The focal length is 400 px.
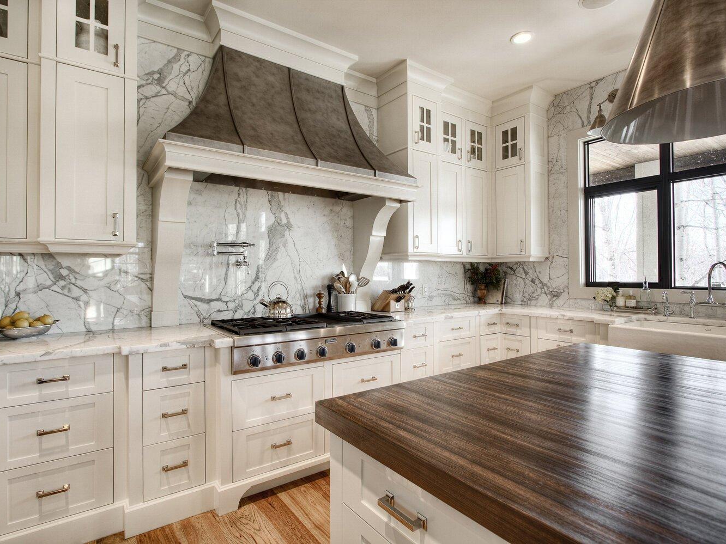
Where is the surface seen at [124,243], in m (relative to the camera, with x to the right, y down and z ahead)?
(-1.32, -0.16, 2.16)

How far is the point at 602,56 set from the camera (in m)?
3.35

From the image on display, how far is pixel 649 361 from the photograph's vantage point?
1.48 m

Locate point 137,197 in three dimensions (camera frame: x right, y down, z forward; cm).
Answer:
(-143, -47, 247)

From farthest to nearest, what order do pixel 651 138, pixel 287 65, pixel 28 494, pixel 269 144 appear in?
1. pixel 287 65
2. pixel 269 144
3. pixel 28 494
4. pixel 651 138

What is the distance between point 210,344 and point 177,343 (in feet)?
0.56

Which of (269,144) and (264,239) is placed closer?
(269,144)

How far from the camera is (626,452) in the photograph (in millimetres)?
741

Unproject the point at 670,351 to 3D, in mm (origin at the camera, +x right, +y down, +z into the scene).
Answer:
(1890, 491, 2549)

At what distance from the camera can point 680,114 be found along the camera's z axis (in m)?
1.15

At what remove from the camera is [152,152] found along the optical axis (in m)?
2.30

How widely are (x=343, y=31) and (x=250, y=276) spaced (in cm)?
191

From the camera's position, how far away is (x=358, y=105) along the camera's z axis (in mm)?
3639

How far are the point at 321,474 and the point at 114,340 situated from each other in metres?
1.51

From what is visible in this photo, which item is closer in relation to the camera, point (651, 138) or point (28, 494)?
point (651, 138)

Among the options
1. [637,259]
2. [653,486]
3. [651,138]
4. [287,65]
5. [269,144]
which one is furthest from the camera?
[637,259]

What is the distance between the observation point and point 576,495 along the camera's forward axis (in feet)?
1.95

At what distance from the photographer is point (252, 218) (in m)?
2.93

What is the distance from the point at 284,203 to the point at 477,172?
2.11 meters

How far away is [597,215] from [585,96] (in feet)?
3.68

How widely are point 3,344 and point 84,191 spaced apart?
846 millimetres

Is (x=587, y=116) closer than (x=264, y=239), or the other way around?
(x=264, y=239)

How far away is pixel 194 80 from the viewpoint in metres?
2.74
